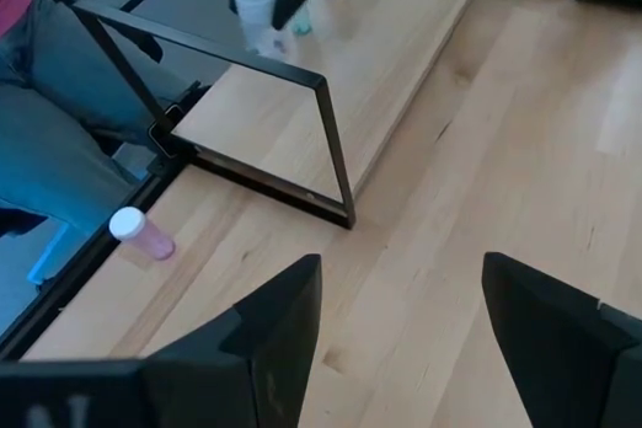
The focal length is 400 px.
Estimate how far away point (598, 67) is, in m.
0.451
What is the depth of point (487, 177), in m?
0.390
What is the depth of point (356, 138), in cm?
36.7
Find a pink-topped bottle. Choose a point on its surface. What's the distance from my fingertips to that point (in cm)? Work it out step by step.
Where the fingertips would meet: at (414, 272), depth ~ 10.9 cm
Pink-topped bottle: at (132, 226), depth ~ 32.3 cm
Ahead = object depth - fingertip depth = 32.3 - 10.9 = 21.4 cm
Right of the fingertips ~ -21.0 cm
Down from the fingertips ~ 0.0 cm
Straight-line distance = sqrt(ahead**2 + right**2 + down**2) = sqrt(21.4**2 + (-21.0)**2 + 0.0**2) = 30.0 cm
